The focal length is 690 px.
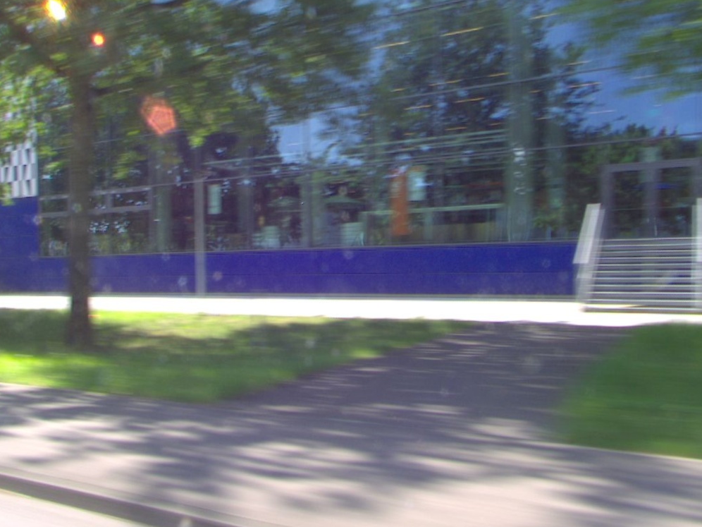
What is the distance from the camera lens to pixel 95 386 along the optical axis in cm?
801

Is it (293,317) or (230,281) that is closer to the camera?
(293,317)

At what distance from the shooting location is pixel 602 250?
20704mm

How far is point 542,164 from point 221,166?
18541mm

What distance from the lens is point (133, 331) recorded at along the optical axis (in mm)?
16668

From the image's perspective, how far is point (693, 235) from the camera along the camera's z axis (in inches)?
845

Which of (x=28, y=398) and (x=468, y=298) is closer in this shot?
(x=28, y=398)

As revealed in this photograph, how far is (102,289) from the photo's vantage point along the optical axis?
31.9 meters

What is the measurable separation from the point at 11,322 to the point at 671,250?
64.0 ft

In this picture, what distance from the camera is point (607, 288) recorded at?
19.0 m

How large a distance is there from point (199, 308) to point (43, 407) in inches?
594

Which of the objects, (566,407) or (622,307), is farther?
(622,307)

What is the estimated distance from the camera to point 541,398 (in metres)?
7.48

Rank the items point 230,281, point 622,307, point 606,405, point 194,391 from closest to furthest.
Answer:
point 606,405
point 194,391
point 622,307
point 230,281

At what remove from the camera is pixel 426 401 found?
24.0ft

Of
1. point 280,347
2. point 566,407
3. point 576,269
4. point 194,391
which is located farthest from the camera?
point 576,269

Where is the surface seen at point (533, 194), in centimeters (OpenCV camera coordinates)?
(919, -337, 3638)

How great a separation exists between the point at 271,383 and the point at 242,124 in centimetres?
606

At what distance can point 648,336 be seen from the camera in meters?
11.3

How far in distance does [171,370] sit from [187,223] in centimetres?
3904

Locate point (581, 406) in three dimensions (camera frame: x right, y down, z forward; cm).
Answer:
(203, 123, 635)

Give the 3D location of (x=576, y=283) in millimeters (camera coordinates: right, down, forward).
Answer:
(7134, 613, 22826)

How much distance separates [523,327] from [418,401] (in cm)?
822
